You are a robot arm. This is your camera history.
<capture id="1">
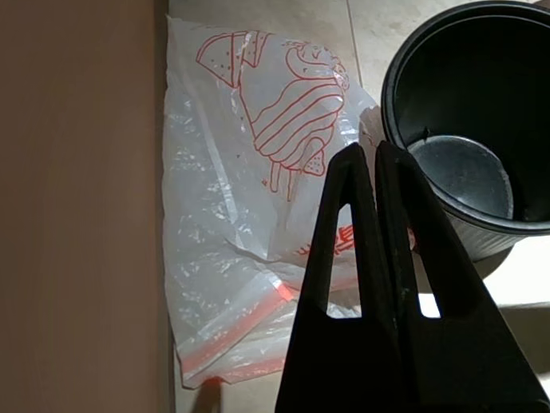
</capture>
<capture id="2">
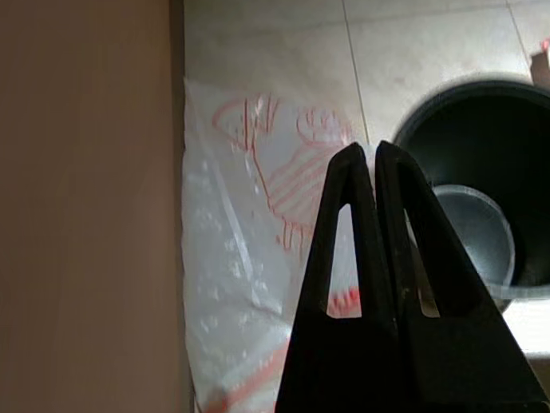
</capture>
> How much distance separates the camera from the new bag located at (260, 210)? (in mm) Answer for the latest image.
704 millimeters.
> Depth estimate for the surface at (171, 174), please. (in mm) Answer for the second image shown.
718 millimeters.
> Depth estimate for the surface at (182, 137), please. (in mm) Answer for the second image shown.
783 millimeters.
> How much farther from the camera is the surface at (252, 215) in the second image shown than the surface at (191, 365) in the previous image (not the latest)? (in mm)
101 millimeters.
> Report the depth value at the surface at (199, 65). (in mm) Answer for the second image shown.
942 millimeters.
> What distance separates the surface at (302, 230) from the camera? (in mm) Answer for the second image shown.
668 millimeters.
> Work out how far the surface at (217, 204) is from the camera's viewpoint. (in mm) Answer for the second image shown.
724 millimeters.
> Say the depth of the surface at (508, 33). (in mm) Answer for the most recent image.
914 millimeters.
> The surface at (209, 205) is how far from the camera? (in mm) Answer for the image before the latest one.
645 millimeters.
